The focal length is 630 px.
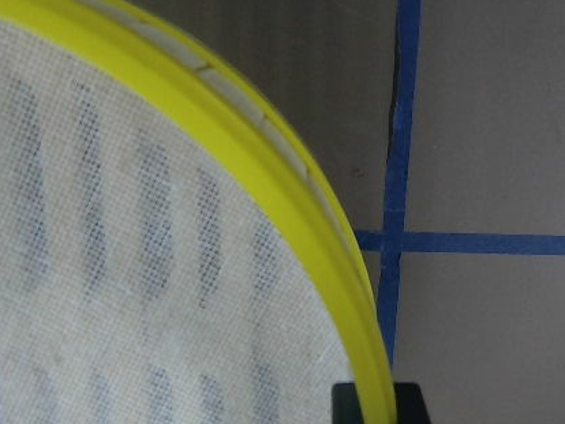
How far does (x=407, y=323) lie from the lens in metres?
0.309

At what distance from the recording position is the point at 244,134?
0.112m

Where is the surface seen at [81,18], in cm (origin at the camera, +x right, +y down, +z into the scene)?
(-3.4, -3.2, 10.7)

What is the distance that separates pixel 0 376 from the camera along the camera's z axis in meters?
0.175

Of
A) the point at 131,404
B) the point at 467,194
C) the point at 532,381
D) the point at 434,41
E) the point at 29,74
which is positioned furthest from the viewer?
the point at 532,381

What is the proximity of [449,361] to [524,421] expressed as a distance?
0.055 m

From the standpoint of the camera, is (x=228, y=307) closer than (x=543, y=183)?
Yes

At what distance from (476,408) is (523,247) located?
3.54 inches

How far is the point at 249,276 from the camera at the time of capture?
15.3 cm

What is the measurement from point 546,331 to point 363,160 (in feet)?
0.422

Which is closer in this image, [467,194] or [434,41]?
[434,41]

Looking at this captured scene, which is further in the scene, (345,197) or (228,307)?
(345,197)

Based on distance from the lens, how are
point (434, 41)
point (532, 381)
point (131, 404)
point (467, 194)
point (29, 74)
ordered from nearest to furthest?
1. point (29, 74)
2. point (131, 404)
3. point (434, 41)
4. point (467, 194)
5. point (532, 381)

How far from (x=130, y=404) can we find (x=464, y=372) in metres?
0.198

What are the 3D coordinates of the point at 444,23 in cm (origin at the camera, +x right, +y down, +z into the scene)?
(6.9, -8.1, 26.4)

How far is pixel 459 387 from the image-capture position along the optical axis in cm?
31.9

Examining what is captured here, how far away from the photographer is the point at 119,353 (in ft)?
0.551

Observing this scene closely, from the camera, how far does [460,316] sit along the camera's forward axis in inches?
12.08

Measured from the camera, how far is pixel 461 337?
31.0 centimetres

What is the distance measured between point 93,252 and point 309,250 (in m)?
0.067

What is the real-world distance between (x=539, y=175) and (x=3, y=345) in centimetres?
22.8

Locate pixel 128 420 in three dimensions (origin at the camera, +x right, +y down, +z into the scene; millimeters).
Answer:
(-40, 55, 173)

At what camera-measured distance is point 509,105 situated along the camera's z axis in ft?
0.900
